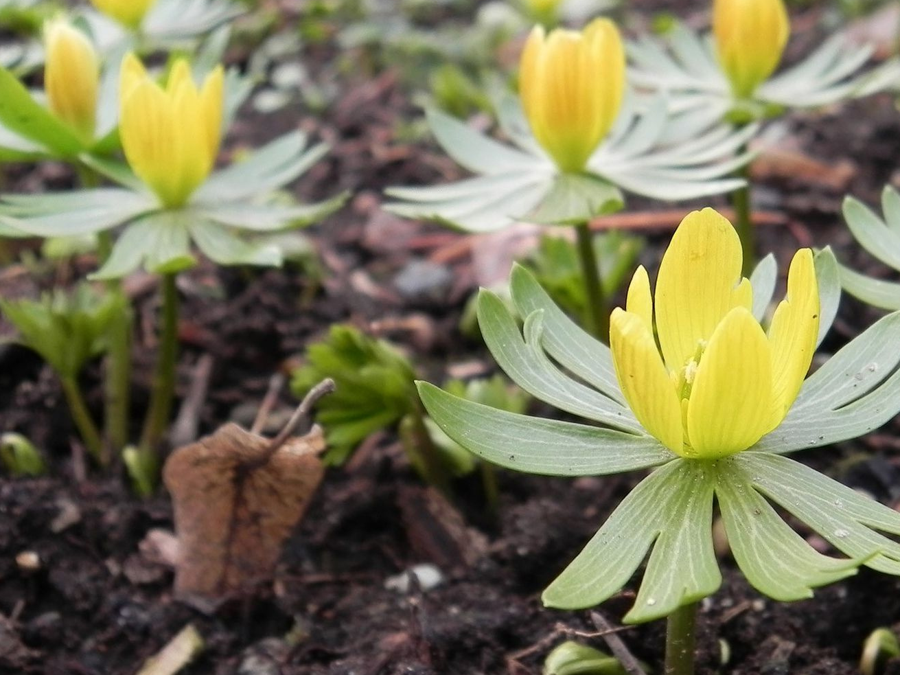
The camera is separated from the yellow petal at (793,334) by 12.4 centimeters.
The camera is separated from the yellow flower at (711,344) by 12.0 centimeters.
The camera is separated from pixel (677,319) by 13.2 centimeters.
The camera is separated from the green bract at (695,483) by 12.6 centimeters.
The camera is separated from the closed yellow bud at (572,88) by 17.0 centimeters.
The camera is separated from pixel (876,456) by 17.9 centimeters.
